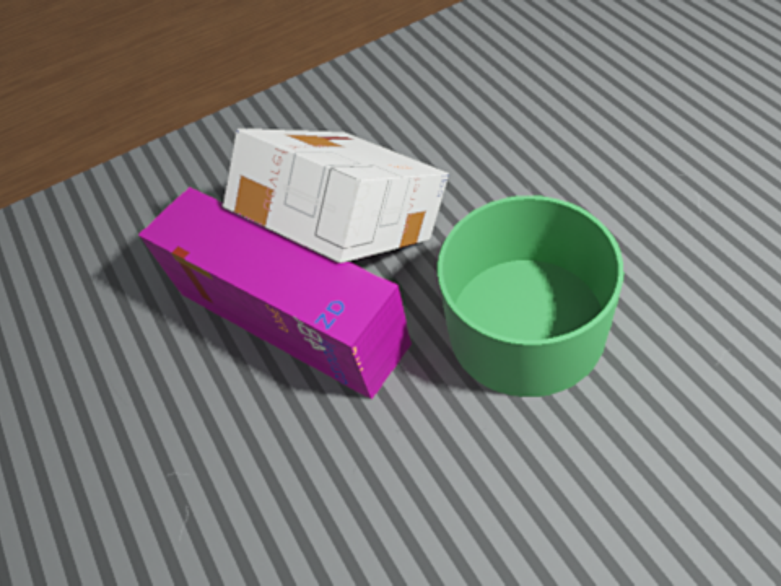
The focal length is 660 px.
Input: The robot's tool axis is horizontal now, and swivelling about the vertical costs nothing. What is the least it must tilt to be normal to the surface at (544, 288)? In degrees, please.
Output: 90
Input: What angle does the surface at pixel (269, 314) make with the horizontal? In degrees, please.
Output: 90
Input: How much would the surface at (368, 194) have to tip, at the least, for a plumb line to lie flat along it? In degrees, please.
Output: 0
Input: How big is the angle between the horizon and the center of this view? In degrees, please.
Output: 55
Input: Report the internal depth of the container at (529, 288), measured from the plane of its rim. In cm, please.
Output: 4.9
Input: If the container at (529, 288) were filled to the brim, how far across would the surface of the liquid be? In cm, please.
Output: 8.1
